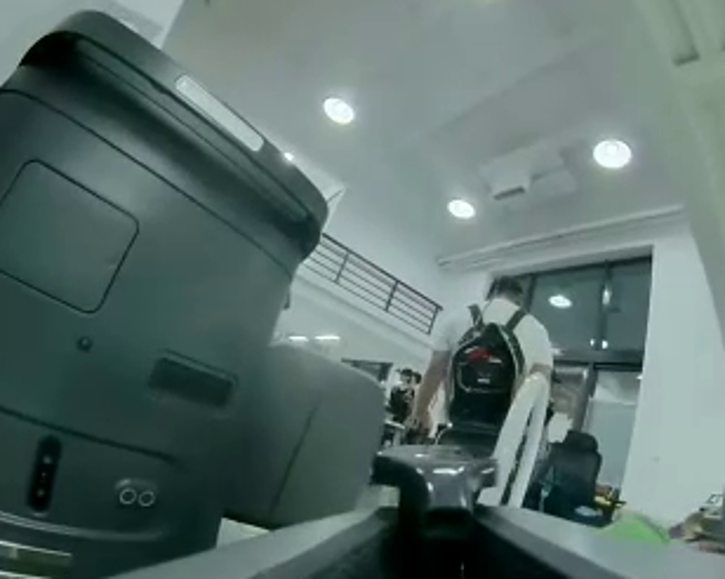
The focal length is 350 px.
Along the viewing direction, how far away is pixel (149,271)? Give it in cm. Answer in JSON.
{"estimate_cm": 41.6}

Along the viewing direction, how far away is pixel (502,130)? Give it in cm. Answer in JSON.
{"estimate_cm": 474.5}

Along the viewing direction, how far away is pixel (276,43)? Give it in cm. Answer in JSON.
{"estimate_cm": 470.3}

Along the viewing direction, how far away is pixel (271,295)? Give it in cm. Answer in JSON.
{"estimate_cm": 56.2}

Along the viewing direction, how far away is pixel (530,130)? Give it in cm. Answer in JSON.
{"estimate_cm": 453.3}

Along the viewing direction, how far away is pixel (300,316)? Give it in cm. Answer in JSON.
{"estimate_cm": 613.0}

